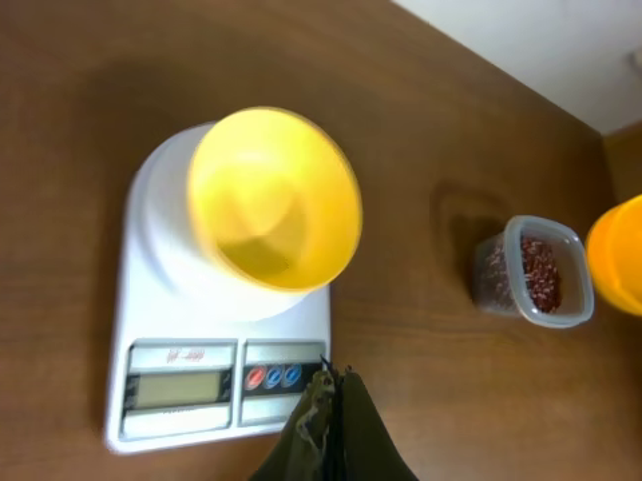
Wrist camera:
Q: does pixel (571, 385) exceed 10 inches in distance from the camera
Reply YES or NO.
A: YES
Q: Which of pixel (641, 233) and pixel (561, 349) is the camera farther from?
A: pixel (561, 349)
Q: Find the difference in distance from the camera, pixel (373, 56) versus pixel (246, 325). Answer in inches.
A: 7.6
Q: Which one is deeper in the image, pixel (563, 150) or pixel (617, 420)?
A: pixel (563, 150)
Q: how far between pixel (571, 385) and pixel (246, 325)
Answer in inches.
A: 19.5
